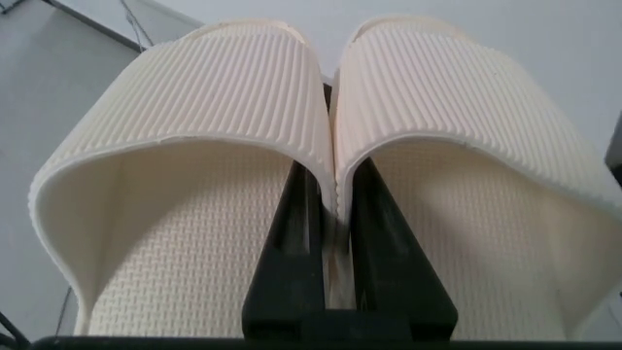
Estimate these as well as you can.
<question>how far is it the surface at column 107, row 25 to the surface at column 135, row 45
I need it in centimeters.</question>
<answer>10.1</answer>
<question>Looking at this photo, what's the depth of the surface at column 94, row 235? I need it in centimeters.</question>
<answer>19.2</answer>
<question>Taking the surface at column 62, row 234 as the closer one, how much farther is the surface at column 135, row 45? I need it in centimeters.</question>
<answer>84.9</answer>
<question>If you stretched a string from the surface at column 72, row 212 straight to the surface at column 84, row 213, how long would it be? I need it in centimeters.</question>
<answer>0.8</answer>
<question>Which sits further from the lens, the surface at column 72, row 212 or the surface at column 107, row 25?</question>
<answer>surface at column 107, row 25</answer>
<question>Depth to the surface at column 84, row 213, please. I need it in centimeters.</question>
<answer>18.9</answer>
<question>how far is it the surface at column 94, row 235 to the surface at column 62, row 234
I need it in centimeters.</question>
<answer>2.3</answer>
